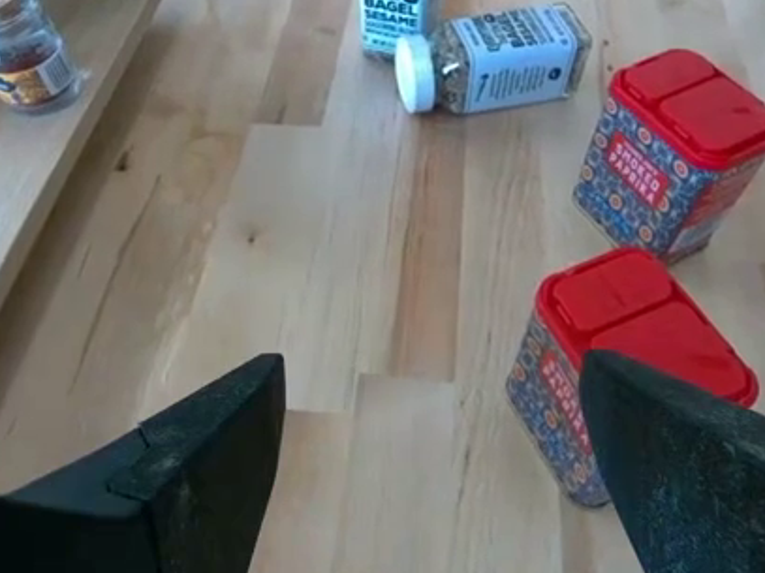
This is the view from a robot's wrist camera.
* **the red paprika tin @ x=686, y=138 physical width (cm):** 7.3
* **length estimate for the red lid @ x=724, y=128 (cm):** 6.4
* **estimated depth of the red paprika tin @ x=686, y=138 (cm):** 24.8
